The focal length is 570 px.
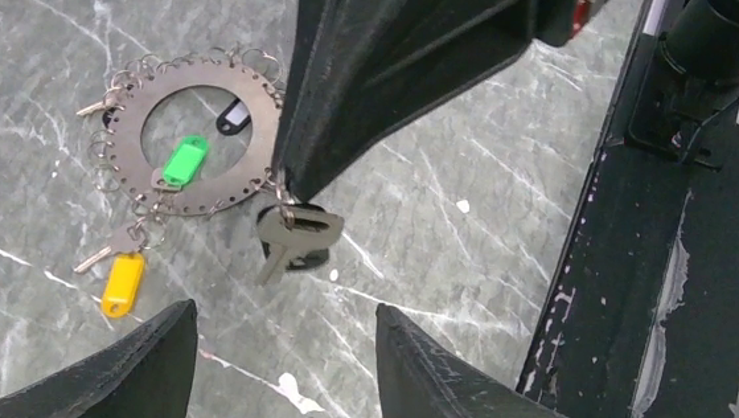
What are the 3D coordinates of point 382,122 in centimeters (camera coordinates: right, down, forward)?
(0.3, -2.4, 16.6)

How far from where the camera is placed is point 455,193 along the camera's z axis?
42.2cm

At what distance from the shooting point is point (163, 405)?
10.9cm

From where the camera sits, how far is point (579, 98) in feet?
1.545

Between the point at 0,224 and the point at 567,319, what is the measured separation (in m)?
0.400

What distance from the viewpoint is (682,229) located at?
412 mm

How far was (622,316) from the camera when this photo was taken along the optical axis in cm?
38.1

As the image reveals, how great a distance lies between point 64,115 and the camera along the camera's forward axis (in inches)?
17.25

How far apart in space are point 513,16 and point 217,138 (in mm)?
316

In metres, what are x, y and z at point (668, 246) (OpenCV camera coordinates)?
(0.200, 0.026, 0.407)

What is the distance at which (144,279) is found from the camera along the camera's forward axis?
1.227ft

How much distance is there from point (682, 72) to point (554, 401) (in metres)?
0.275

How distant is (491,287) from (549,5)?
254mm

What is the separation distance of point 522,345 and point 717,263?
0.476 feet

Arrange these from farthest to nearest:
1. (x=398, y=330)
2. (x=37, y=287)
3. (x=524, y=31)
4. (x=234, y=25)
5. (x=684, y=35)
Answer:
(x=234, y=25), (x=684, y=35), (x=37, y=287), (x=524, y=31), (x=398, y=330)

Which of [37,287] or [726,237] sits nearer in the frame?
[37,287]

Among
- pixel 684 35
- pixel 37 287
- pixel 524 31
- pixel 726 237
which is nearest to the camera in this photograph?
pixel 524 31

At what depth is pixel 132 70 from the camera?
0.464 meters

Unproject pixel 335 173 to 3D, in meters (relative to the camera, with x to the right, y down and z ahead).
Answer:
(-0.010, -0.010, 0.167)

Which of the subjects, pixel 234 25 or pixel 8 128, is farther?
pixel 234 25

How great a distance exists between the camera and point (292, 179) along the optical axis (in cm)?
15.7

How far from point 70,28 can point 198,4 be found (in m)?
0.114
